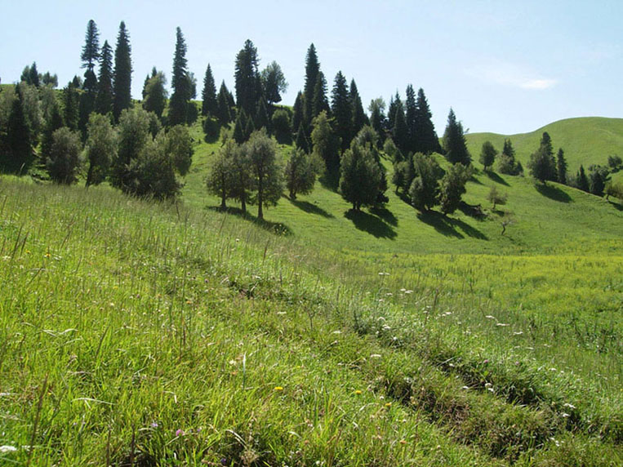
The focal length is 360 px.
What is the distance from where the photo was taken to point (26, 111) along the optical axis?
62.2 metres

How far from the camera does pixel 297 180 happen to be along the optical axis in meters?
63.6

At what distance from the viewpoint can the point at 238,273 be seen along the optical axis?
7.07 m

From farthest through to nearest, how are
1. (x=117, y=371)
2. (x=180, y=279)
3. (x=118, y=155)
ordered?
1. (x=118, y=155)
2. (x=180, y=279)
3. (x=117, y=371)

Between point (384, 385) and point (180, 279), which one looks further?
point (180, 279)

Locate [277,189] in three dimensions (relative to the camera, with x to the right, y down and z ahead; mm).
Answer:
(-4476, -5702, 47062)

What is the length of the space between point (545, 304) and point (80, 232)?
18.2 meters

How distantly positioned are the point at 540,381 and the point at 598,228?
79.5 meters

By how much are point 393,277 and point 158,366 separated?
35.1 feet

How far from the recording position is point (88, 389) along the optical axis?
236 cm

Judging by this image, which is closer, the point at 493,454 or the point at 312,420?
the point at 312,420

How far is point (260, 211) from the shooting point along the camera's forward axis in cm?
4706

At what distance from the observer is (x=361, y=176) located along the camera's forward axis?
61188 mm

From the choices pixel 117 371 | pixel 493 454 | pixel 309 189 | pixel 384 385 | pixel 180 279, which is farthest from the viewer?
pixel 309 189

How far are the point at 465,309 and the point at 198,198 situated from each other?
161 feet

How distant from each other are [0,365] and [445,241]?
180 ft

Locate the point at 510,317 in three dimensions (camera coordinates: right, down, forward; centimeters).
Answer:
(671, 282, 1215)

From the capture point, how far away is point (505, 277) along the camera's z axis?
22.1 m

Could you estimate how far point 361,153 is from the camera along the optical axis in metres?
64.1

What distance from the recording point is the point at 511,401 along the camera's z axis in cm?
454

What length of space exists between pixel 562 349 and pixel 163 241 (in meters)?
9.46

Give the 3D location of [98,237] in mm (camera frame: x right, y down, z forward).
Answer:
(-4248, 73, 7188)

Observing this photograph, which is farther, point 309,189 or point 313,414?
point 309,189
